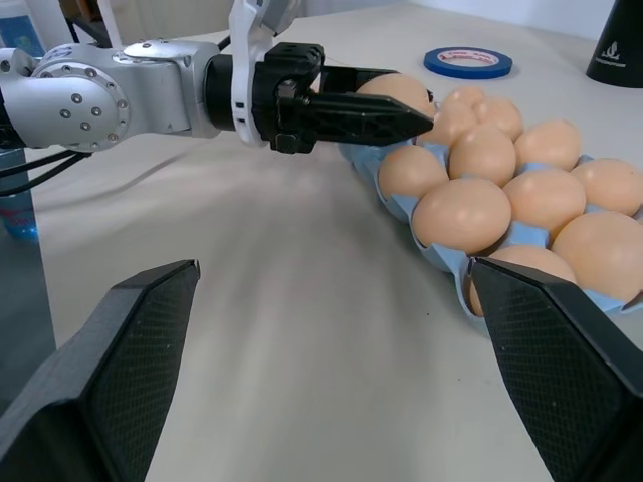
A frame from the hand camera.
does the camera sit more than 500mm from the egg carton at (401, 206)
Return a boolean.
False
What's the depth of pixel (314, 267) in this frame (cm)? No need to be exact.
24cm.
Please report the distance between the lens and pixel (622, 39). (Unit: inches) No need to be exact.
18in.
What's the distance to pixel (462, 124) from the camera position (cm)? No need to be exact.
28cm.
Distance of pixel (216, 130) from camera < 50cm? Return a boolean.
True
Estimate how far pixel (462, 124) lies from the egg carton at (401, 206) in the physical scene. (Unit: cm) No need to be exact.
10cm.
